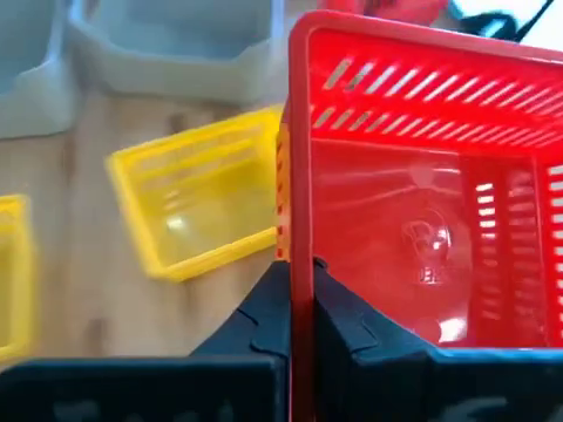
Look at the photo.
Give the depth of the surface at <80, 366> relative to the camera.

Roughly 3.3 centimeters.

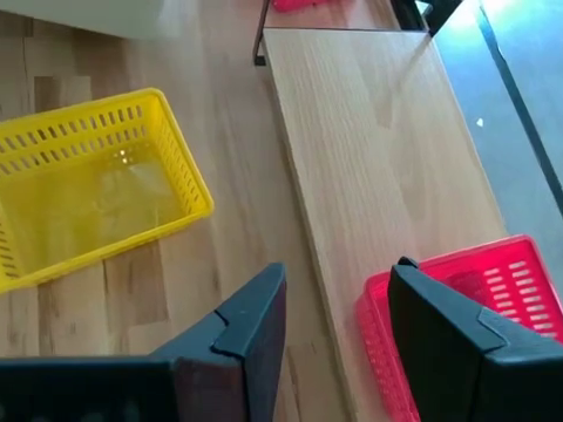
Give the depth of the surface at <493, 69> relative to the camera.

Roughly 187.8 centimeters.

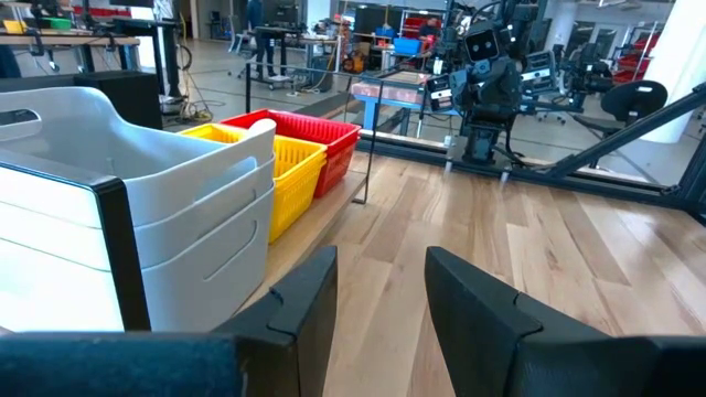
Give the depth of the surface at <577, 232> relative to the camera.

Roughly 51.1 centimeters.

